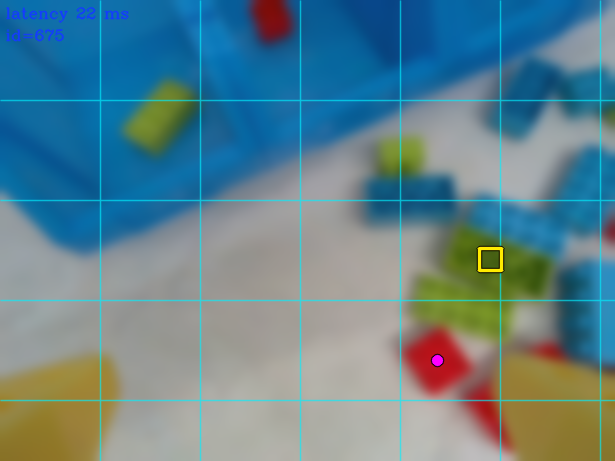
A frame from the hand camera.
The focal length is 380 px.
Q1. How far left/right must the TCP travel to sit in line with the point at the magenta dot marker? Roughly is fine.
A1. right: 0.08 meters

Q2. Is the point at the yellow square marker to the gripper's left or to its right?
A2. right

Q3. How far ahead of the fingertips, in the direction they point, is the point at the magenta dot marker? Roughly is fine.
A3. 0.11 meters

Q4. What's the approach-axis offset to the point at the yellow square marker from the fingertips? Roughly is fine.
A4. 0.15 meters

